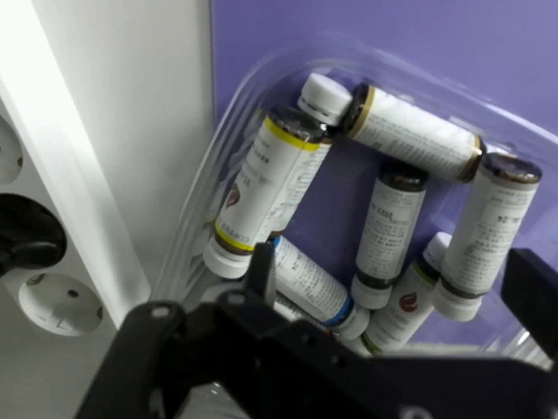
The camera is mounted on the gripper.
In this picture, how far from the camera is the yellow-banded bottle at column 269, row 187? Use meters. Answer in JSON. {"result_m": 0.170}
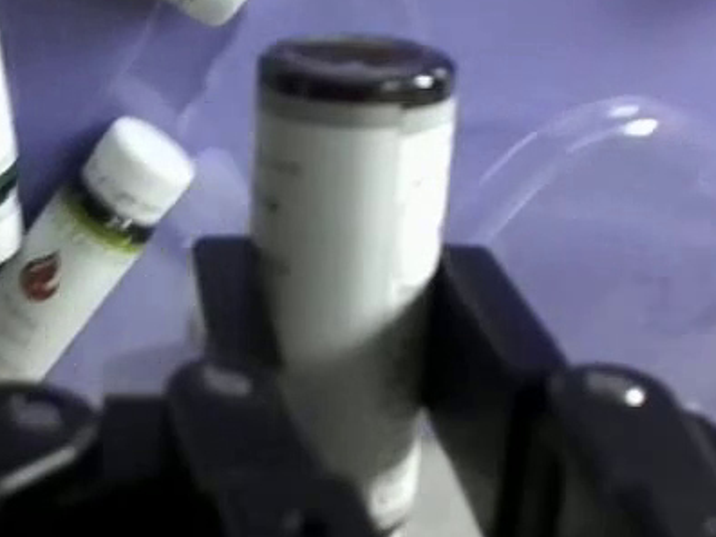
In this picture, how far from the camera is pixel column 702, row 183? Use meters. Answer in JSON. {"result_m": 0.346}
